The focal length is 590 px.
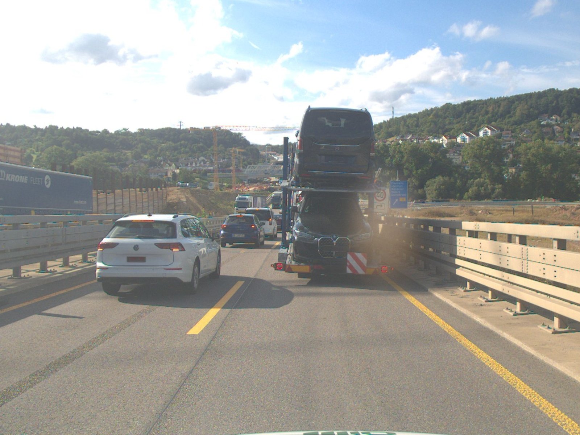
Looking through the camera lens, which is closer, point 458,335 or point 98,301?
point 458,335

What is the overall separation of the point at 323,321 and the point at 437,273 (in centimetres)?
639

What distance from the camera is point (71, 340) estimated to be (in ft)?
23.4

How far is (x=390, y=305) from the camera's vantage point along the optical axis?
9965 mm

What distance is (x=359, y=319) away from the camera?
8654mm

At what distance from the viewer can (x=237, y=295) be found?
10983mm

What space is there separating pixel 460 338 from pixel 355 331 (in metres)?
1.36

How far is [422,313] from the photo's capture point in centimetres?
920

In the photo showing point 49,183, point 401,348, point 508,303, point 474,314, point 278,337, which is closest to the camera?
point 401,348

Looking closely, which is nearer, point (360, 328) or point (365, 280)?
point (360, 328)

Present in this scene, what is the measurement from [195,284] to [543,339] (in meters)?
6.33

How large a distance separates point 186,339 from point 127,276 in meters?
3.29

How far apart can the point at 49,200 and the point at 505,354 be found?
3685 centimetres

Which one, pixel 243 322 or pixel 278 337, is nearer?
pixel 278 337

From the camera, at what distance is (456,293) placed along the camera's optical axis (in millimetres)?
10850

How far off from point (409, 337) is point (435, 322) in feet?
3.97

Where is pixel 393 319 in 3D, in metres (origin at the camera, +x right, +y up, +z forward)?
(1.53, -1.44, 8.62)

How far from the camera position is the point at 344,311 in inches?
366

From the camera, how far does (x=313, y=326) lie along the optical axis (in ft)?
26.4

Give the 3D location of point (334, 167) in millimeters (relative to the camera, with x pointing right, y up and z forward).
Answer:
(986, 1070, 13075)

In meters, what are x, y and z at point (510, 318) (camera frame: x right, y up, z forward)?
(3.19, -1.39, 8.32)

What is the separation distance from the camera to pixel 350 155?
12997 mm

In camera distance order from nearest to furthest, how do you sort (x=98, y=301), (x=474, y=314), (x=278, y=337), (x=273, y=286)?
1. (x=278, y=337)
2. (x=474, y=314)
3. (x=98, y=301)
4. (x=273, y=286)
